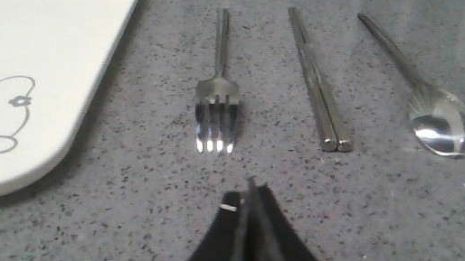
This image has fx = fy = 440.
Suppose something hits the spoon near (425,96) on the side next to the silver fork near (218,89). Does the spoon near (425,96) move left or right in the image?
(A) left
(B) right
B
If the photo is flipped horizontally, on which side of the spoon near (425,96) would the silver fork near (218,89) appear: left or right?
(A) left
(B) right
B
